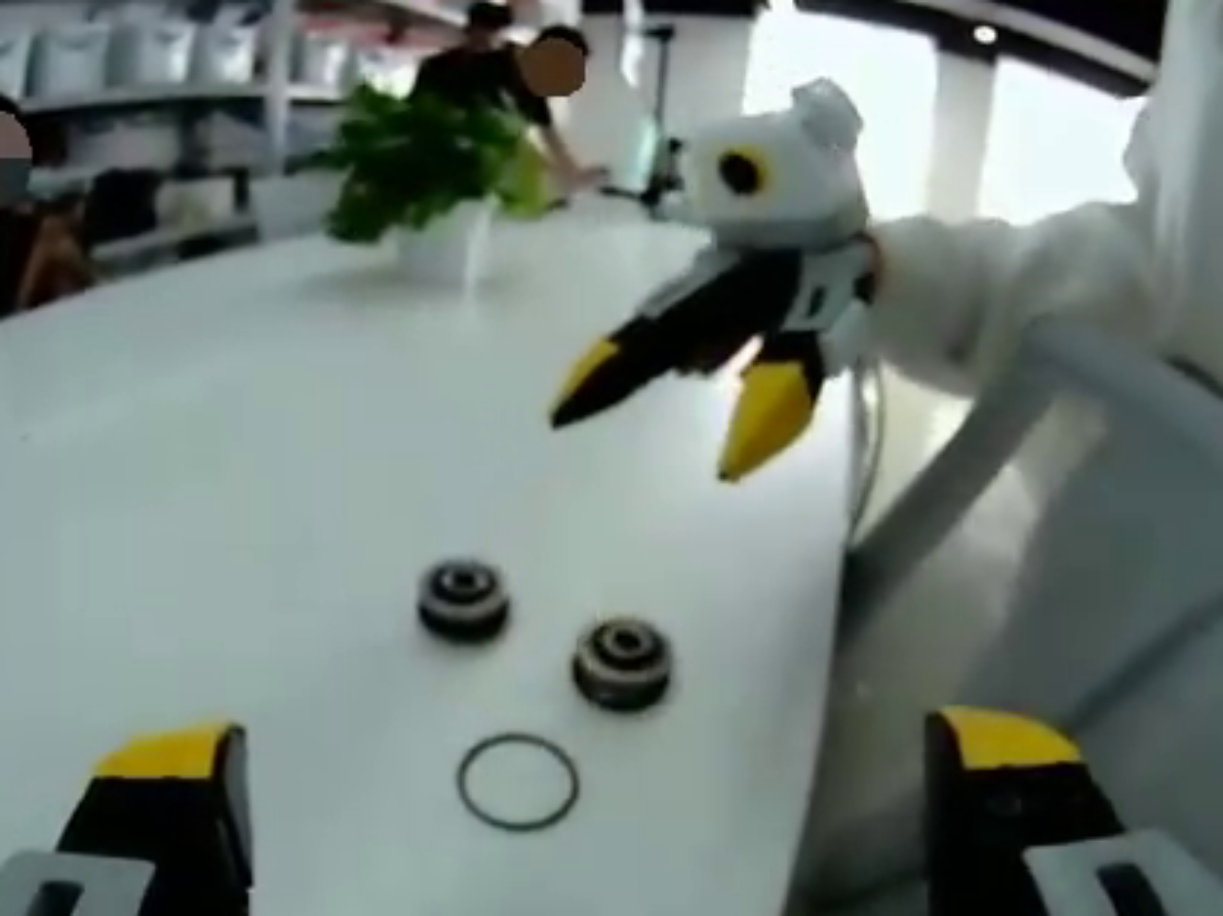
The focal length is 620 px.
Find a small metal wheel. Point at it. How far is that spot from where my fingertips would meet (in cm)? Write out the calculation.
Where the fingertips would meet: pixel (590, 729), depth: about 11.6 cm
Small metal wheel: pixel (466, 592), depth: about 26.9 cm
Forward = object depth - fingertip depth = 26.9 - 11.6 = 15.3 cm
Right of the fingertips: about -5.1 cm
Down from the fingertips: about 1.1 cm
Straight-line distance = sqrt(forward^2 + right^2 + down^2) = sqrt(15.3^2 + (-5.1)^2 + 1.1^2) = 16.2 cm
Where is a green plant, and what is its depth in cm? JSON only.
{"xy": [414, 159], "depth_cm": 76.3}
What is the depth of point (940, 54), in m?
3.621
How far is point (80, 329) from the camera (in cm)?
65.6
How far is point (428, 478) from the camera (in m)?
0.394
